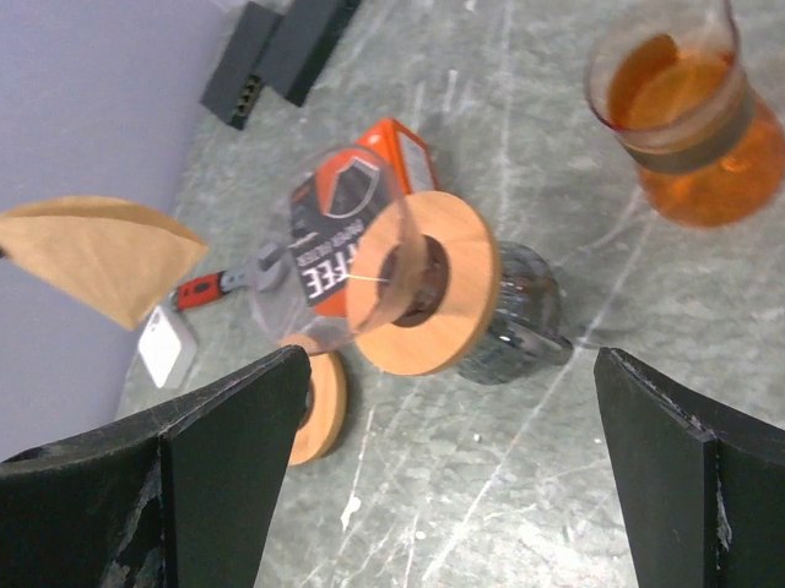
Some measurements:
Euclidean distance to the brown paper coffee filter at 96,244 from fingertips:
12.4 inches
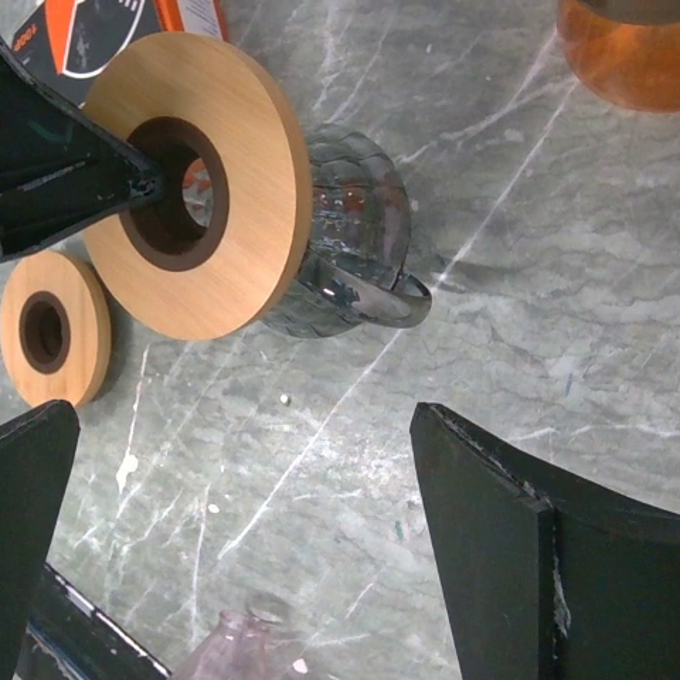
Euclidean distance to the box at 78,31 from fingertips:
12.2 inches
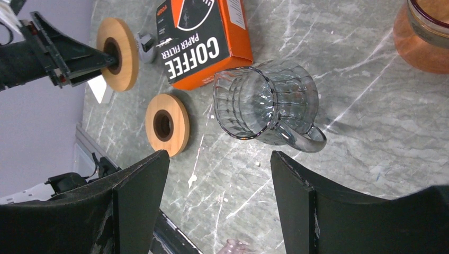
Euclidean distance to the box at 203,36 from fingertips:
8.7 inches
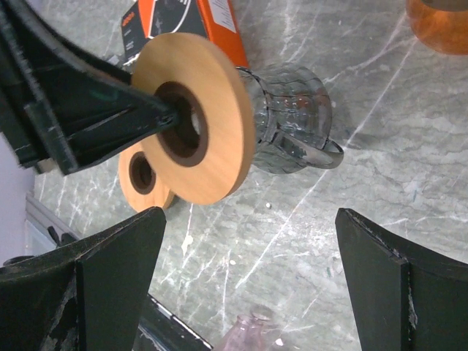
Euclidean distance to the box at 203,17 from fingertips:
9.8 inches
